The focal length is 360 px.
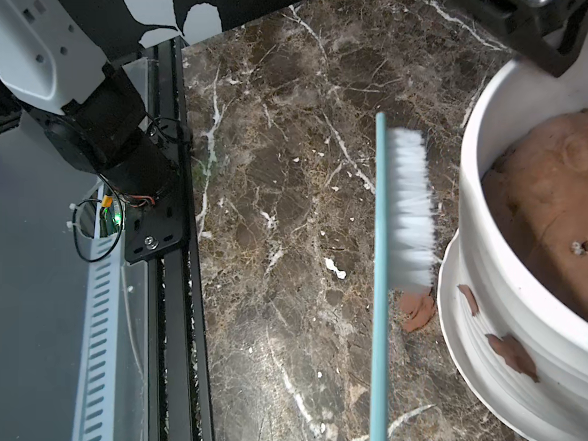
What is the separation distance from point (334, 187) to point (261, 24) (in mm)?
355

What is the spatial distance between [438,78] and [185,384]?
16.67 inches

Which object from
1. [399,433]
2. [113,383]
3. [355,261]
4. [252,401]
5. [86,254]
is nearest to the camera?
[399,433]

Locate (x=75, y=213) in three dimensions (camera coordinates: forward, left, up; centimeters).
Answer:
(52.3, 26.3, 0.4)

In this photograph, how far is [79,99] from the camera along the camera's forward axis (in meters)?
0.379

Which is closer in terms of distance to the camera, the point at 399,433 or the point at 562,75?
the point at 562,75

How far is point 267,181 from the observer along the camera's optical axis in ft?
1.462

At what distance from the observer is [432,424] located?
9.82 inches

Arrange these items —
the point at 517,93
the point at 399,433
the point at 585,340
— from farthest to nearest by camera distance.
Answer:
1. the point at 399,433
2. the point at 517,93
3. the point at 585,340

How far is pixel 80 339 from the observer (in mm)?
418

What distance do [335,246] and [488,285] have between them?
238mm

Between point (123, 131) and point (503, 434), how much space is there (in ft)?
1.435

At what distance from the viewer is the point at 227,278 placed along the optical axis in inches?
15.53

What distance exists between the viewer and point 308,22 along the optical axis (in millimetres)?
594

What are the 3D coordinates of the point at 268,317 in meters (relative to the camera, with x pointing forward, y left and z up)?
(0.352, 0.021, -0.088)

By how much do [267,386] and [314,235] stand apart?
144 mm

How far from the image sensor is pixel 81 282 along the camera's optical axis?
0.460 metres

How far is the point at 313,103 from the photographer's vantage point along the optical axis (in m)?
0.491

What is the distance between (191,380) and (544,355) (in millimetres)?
316

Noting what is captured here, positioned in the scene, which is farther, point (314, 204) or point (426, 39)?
point (426, 39)

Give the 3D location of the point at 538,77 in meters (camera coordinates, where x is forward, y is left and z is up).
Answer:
(0.177, -0.132, 0.073)

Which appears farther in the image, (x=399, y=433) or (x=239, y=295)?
(x=239, y=295)

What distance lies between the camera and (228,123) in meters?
0.529
